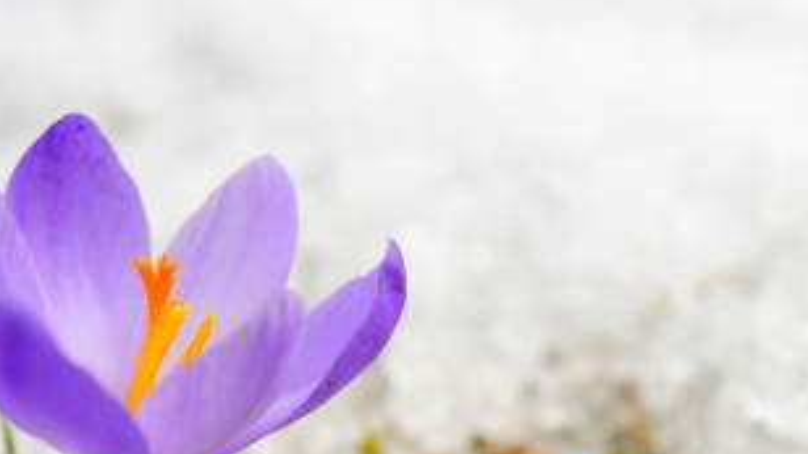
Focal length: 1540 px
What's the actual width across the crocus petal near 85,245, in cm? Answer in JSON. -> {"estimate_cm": 1.3}
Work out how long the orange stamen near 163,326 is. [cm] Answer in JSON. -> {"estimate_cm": 1.7}
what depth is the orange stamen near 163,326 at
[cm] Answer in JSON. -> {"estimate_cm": 16.7}
